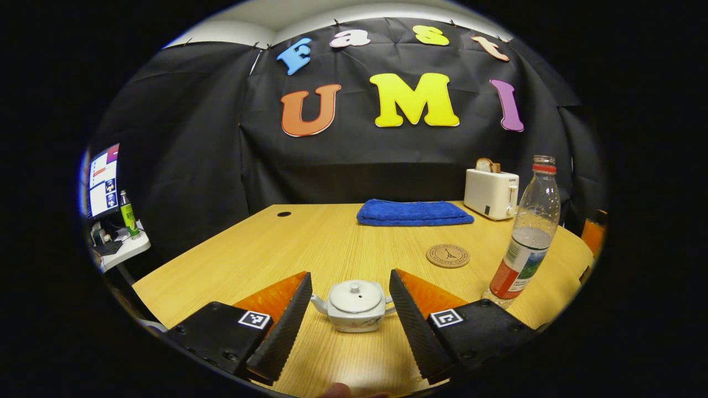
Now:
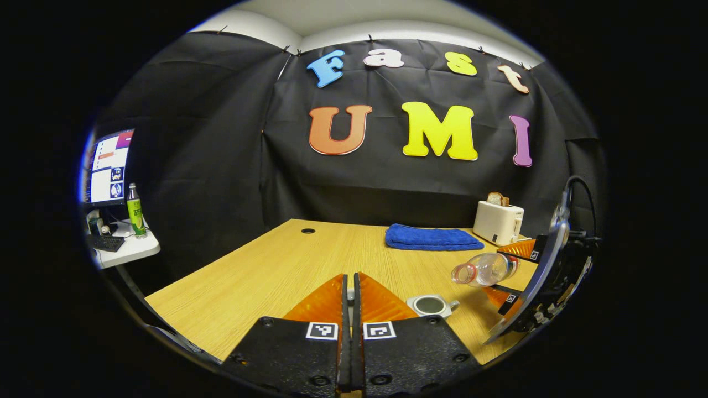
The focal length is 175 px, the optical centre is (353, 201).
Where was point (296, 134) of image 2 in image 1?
[269, 121]
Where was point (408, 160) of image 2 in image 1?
[382, 132]
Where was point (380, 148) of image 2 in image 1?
[352, 123]
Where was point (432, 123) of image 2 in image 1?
[404, 92]
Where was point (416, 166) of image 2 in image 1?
[392, 137]
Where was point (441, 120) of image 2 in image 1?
[414, 88]
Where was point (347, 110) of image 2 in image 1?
[316, 92]
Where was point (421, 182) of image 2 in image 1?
[398, 153]
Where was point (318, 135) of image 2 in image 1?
[290, 119]
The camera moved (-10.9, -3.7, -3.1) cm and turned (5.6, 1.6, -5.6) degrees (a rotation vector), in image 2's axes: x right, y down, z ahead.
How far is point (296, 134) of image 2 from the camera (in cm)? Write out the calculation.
In image 1: (269, 121)
Lens distortion: too large to triangulate
Depth by eye: about 77.8 cm
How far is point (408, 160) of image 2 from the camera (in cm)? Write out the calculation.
In image 1: (382, 132)
Lens distortion: too large to triangulate
Depth by eye: about 68.1 cm
